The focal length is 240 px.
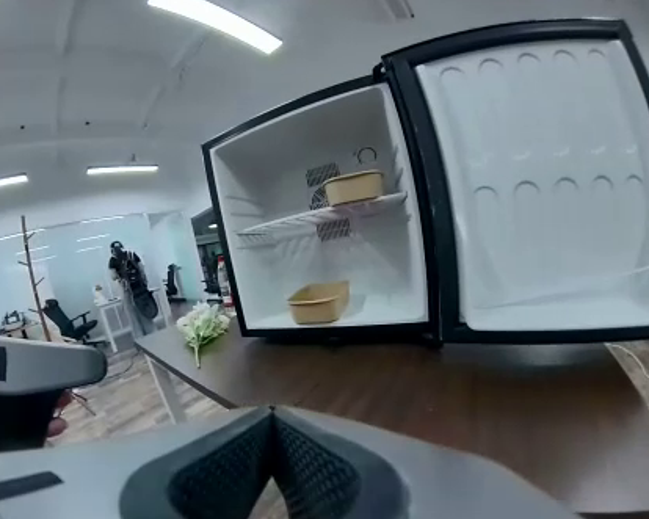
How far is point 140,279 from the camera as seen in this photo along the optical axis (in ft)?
9.064

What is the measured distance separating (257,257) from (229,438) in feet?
1.779

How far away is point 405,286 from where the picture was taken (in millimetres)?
605

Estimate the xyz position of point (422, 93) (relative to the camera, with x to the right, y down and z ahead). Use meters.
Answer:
(0.149, -0.242, 0.314)

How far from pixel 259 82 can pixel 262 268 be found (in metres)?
3.609

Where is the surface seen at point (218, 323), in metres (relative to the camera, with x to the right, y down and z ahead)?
(-0.308, 0.186, 0.628)

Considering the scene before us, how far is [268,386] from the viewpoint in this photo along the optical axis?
344mm

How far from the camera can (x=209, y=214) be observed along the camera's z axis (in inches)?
182.84

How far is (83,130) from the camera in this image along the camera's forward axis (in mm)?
2537

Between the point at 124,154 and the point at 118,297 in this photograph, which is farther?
the point at 124,154

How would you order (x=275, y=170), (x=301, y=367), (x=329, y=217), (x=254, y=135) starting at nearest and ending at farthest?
(x=301, y=367)
(x=254, y=135)
(x=329, y=217)
(x=275, y=170)

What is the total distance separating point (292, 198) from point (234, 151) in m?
0.215

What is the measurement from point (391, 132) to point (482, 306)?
12.90 inches

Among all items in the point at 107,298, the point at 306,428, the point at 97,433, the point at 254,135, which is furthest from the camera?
the point at 107,298

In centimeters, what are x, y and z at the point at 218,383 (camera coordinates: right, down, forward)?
(-18.7, 22.4, 36.1)

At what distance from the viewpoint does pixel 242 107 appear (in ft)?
10.623

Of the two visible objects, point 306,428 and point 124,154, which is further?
point 124,154

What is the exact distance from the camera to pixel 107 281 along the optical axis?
308.1 centimetres

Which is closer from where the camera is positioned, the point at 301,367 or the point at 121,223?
the point at 301,367

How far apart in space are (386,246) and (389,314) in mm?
218

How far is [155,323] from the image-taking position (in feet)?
10.094

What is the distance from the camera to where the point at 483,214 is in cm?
31.7

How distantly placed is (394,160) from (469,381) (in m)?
0.407
